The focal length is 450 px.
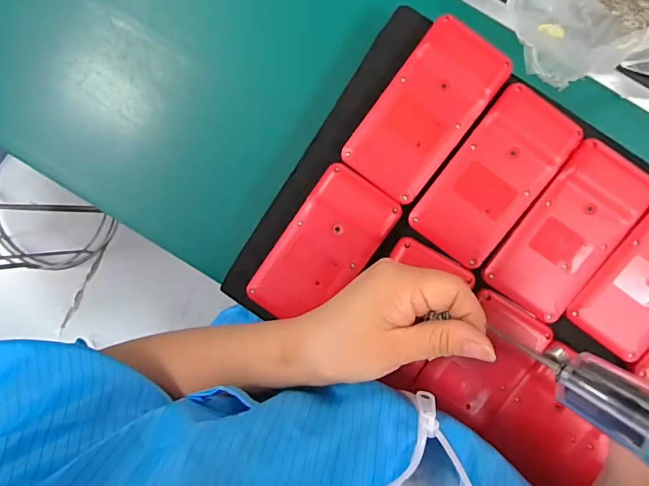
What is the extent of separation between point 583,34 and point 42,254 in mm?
1222

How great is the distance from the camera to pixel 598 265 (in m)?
0.31

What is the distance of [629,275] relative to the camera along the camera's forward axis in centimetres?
31.4

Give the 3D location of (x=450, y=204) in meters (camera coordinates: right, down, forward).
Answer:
(0.089, -0.027, 0.317)

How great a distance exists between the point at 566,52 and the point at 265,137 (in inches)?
9.14

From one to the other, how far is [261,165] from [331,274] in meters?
0.12

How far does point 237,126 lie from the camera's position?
389mm

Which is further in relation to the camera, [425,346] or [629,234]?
[629,234]

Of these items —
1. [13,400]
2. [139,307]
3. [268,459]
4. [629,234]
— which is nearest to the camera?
[268,459]

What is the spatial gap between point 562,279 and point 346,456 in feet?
0.65

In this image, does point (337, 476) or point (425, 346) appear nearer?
point (337, 476)

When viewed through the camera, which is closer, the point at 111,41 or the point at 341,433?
the point at 341,433

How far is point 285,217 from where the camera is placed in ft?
1.13

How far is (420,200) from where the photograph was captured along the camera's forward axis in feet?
1.04

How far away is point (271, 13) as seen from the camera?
380 mm

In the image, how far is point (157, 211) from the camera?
0.39 metres

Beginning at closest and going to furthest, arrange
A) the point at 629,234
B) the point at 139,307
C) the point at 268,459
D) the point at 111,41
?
the point at 268,459 < the point at 629,234 < the point at 111,41 < the point at 139,307

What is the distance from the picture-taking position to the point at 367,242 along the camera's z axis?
0.32m

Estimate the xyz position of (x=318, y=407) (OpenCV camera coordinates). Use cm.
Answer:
(-0.3, 9.3, 25.6)

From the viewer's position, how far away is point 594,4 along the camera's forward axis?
0.32 m

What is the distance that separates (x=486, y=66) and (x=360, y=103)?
0.09 meters

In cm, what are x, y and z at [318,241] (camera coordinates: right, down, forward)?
(-0.4, -0.1, 32.6)

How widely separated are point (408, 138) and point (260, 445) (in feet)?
0.70
